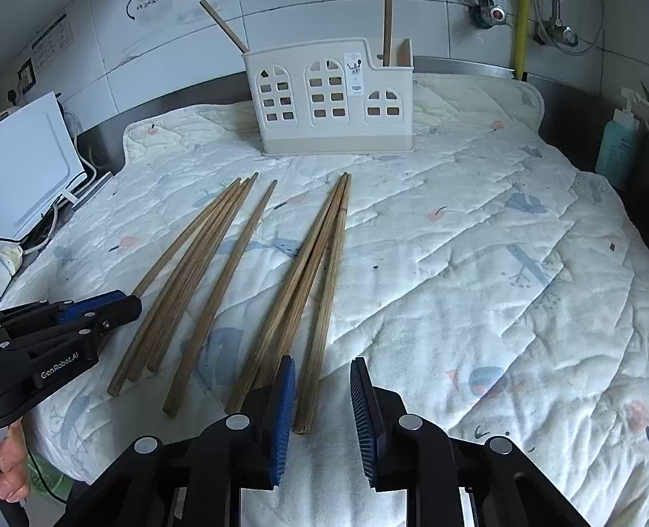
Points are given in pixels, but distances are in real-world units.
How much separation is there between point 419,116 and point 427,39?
143mm

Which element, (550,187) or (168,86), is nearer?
(550,187)

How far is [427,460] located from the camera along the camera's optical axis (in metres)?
0.058

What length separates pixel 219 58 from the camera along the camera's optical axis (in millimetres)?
428

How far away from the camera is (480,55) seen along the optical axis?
36.8cm

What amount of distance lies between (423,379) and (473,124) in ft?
1.449

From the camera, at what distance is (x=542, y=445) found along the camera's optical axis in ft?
0.299

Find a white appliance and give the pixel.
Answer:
(11,171)

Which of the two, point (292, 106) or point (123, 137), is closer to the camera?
point (292, 106)

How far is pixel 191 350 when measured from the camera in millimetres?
155

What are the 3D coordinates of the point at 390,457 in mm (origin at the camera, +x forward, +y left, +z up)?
(64, -17, -49)

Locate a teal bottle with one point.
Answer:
[615,141]

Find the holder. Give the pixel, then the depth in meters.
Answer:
(327, 97), 0.308 meters

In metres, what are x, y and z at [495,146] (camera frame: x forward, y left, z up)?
(0.349, -0.235, 0.166)

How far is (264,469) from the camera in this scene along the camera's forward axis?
2.38 inches

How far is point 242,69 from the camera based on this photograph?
0.441 metres

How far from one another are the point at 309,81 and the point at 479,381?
32.7cm

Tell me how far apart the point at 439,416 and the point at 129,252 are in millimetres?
286

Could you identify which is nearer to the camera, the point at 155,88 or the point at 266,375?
the point at 266,375

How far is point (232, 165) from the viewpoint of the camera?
366 mm
